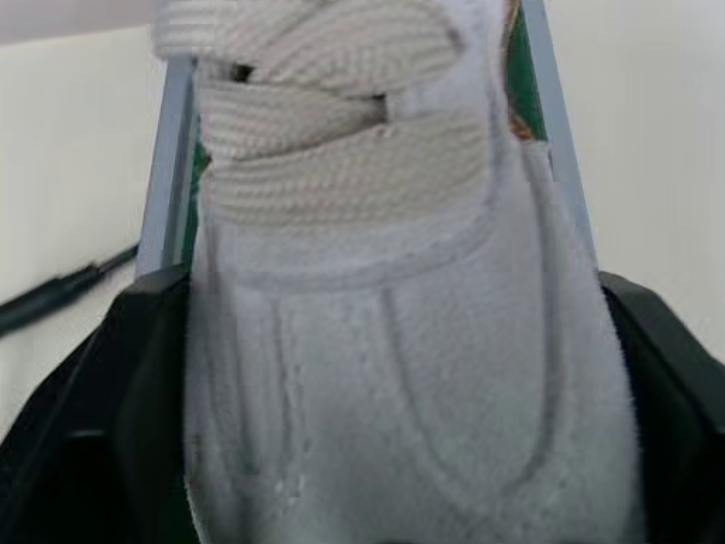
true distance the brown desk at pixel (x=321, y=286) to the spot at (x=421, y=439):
not in this picture
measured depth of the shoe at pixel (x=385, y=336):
6.3 centimeters
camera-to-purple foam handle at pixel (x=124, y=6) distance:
can't see any purple foam handle
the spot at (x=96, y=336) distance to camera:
7.1 centimeters
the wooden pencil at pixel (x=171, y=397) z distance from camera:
no wooden pencil visible
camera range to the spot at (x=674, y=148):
18.9 centimeters
